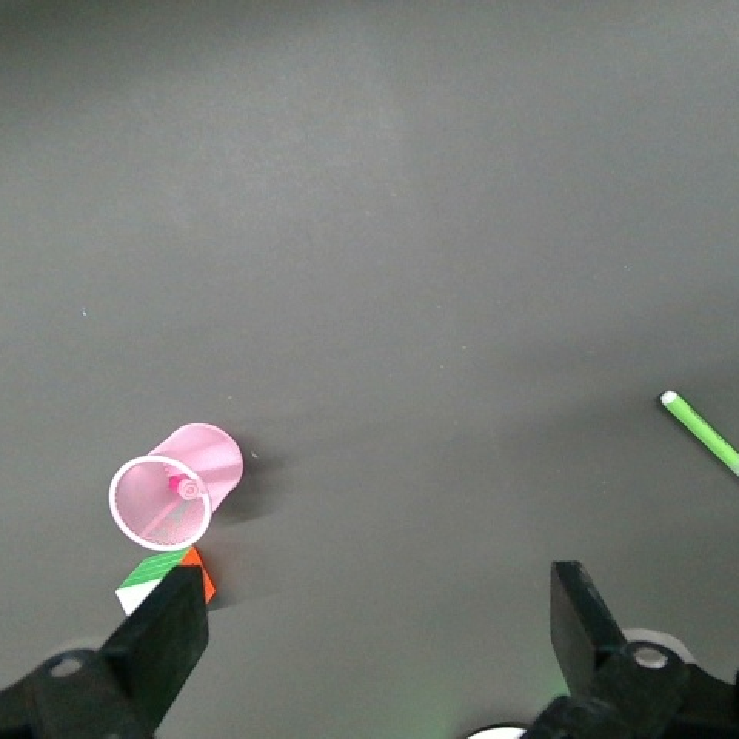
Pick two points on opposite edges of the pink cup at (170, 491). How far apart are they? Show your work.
Actual span ≈ 12.7 cm
Opposite edges: (127, 535), (229, 434)
Span in the image = √((229 - 127)² + (535 - 434)²) = 144 px
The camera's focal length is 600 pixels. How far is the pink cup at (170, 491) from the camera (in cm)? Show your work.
Distance from the camera = focal length · actual span / span in the image = 600 · 12.7 / 144 = 52.9 cm
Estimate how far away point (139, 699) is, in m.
0.119
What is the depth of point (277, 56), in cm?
50.3
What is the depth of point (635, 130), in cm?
50.0
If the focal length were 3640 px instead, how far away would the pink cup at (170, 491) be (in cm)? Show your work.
Distance from the camera = focal length · actual span / span in the image = 3640 · 12.7 / 144 = 321.0 cm
